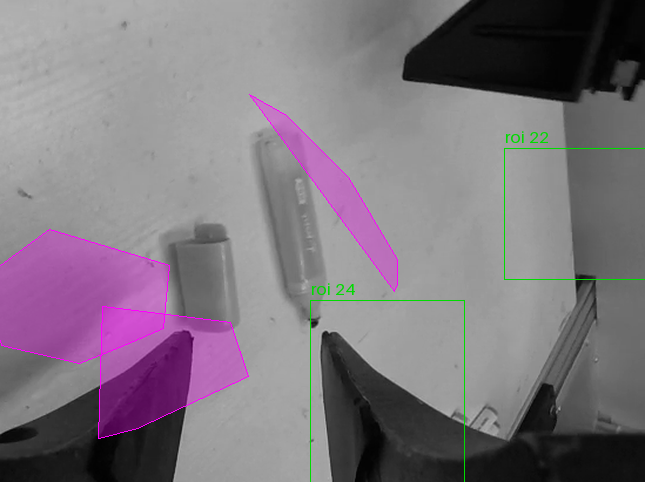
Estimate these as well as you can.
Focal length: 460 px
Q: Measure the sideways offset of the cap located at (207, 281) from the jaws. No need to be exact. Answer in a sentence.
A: With respect to the gripper tips, the lateral displacement of the cap located at (207, 281) is 25 millimetres left.
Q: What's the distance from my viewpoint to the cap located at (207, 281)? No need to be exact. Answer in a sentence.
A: From where the picture was taken, the cap located at (207, 281) is about 189 millimetres away.
